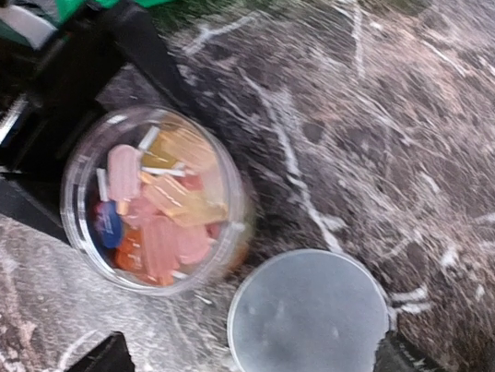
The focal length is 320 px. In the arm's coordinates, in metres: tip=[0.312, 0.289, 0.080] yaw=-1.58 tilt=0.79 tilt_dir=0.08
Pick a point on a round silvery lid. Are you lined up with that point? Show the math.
Round silvery lid: pixel (308, 323)
Spot straight below the gripper: (265, 334)
Offset right in the image ≈ 0.021 m
Offset up in the image ≈ 0.005 m
Image right, in the arm's axes = (cos(yaw), sin(yaw)) = (cos(-1.58), sin(-1.58)) = (-0.009, -1.000)
Image up, in the arm's axes = (-sin(yaw), cos(yaw)) = (1.000, -0.009)
Move = offset right × image right + offset up × image up = 0.021 × (-0.009, -1.000) + 0.005 × (1.000, -0.009) = (0.005, -0.021) m
New position = tip + move = (0.312, 0.289) + (0.005, -0.021) = (0.317, 0.268) m
Distance to move = √(0.005² + (-0.021)²) = 0.022 m
Lined up (within 0.02 m)? 0.022 ≥ 0.02, so no
